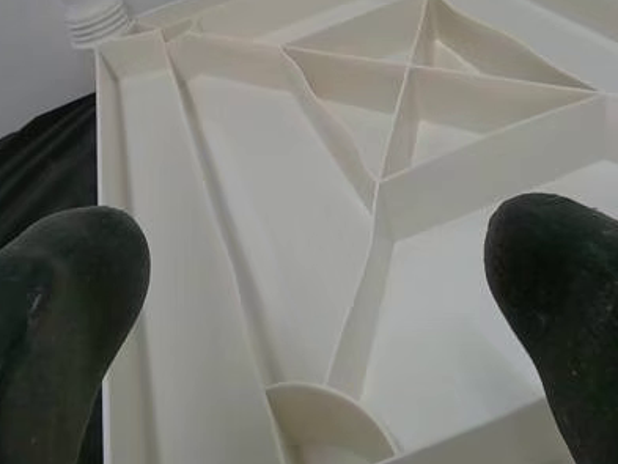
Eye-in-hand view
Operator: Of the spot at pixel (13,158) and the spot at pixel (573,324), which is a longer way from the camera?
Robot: The spot at pixel (13,158).
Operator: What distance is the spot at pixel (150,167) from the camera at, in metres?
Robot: 0.340 meters.
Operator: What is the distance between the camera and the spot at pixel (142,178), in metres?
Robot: 0.333 meters.
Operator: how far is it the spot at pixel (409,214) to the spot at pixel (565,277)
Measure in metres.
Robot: 0.160 meters.
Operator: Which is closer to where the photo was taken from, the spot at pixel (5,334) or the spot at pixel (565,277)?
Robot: The spot at pixel (5,334).
